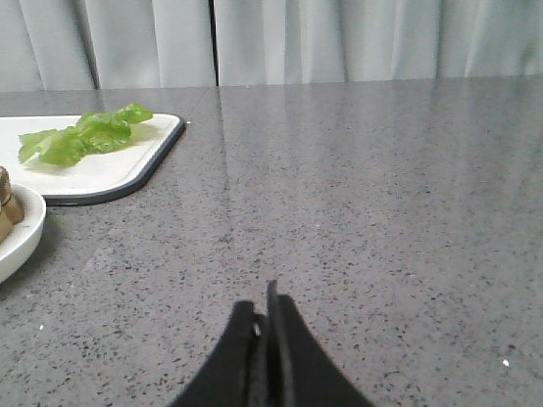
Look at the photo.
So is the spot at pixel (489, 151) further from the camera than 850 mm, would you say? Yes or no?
no

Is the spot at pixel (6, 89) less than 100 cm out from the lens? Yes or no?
yes

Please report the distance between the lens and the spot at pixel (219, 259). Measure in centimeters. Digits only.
30.2

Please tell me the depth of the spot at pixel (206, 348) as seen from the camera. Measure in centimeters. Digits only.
23.0

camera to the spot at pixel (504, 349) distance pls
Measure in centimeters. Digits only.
22.6

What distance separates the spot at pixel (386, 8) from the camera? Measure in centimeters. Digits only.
69.4

